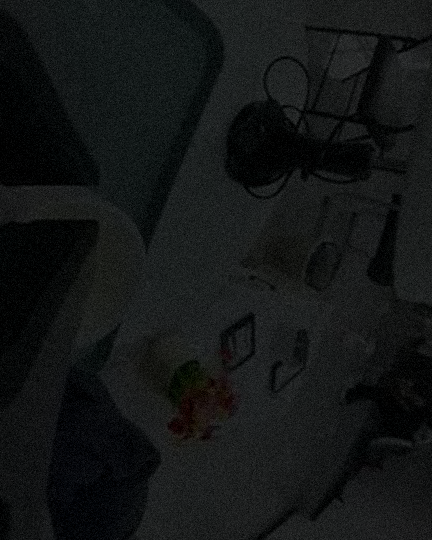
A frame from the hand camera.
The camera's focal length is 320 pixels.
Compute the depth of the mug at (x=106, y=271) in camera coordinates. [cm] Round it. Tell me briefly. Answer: I'd say 19 centimetres.
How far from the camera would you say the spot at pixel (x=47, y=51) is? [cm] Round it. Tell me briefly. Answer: 17 centimetres.
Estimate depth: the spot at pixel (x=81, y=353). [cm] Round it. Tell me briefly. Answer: Depth: 29 centimetres.
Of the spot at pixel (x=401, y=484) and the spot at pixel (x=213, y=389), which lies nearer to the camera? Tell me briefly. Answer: It looks like the spot at pixel (x=213, y=389) is nearer.
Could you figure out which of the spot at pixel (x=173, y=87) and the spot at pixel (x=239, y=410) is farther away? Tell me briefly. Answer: My answer is the spot at pixel (x=239, y=410).
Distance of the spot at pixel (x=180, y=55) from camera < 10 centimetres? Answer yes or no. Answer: No.
